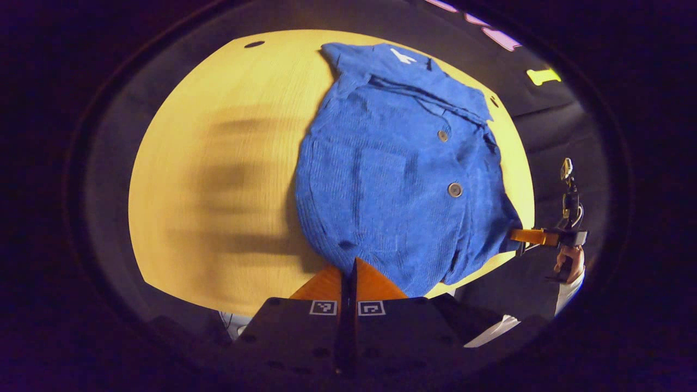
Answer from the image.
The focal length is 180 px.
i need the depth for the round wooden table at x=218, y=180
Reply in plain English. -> It's roughly 0.150 m from the lens.
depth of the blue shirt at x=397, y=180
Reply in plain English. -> The blue shirt at x=397, y=180 sits about 0.203 m away.
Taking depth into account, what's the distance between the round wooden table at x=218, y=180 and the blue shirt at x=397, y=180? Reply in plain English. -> Somewhere around 0.207 m.
